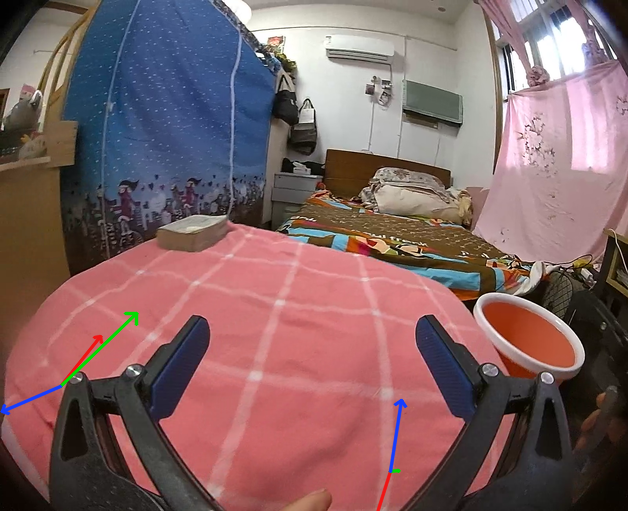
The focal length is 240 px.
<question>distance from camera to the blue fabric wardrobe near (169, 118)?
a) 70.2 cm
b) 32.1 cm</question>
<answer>a</answer>
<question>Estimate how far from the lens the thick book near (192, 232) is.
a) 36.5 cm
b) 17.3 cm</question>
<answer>a</answer>
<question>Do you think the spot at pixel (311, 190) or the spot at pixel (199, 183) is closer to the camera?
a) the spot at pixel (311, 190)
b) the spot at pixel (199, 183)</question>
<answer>b</answer>
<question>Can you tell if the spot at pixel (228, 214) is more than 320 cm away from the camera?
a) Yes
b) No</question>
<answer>b</answer>
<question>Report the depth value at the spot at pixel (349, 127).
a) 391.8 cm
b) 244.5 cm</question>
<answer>b</answer>
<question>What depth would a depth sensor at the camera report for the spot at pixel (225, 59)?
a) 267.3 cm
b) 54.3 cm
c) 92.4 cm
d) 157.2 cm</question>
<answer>c</answer>
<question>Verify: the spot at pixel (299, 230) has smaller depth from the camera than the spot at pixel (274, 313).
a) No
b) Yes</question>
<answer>a</answer>
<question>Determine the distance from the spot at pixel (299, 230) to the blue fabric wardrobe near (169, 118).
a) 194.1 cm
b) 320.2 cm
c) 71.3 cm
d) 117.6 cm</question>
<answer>c</answer>
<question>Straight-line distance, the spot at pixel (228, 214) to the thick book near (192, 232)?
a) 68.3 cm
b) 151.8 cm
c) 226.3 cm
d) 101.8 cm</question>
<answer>d</answer>
